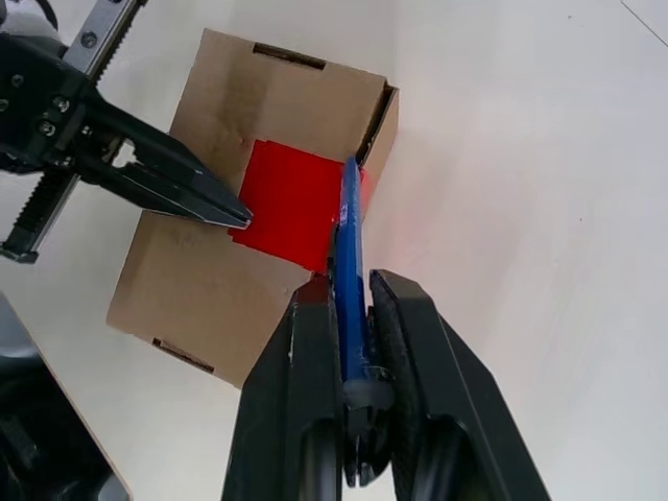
The distance between the lens and the surface at 94,100 is 15.3 centimetres.
The scene depth at the surface at 578,253 is 21.2 centimetres.
The z-distance from the camera to the surface at 511,255 is 21.8 centimetres.
Seen from the camera, the surface at 450,91 lies at a depth of 22.5 centimetres.
The surface at 487,157 sits deeper in the scene than the surface at 46,161, by 7.3 centimetres.
Relative to the camera, the surface at 472,91 sits at a depth of 22.3 centimetres.
The distance from the surface at 450,91 to the surface at 578,253 is 10.9 centimetres.
